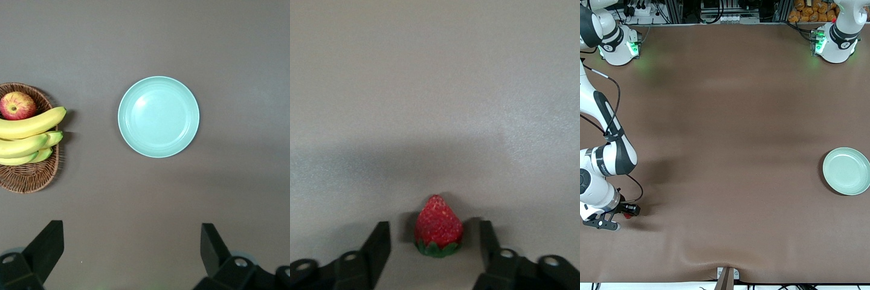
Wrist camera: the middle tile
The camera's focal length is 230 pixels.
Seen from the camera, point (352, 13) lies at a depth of seventeen centimetres.
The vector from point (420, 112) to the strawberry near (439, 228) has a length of eight centimetres.
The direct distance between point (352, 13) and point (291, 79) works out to seven centimetres.
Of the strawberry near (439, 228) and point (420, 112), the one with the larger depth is point (420, 112).
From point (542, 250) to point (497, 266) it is eight centimetres.
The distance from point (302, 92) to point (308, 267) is twelve centimetres.
